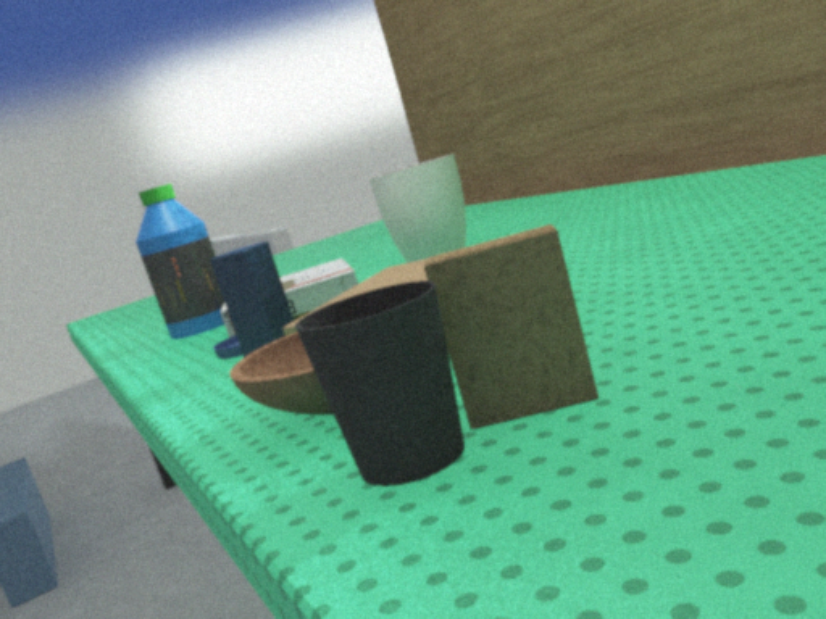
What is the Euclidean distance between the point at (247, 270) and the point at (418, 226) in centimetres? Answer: 24.3
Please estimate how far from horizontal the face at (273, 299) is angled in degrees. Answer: 90
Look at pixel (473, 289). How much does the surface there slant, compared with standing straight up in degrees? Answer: 0
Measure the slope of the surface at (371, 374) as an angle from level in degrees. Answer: 85
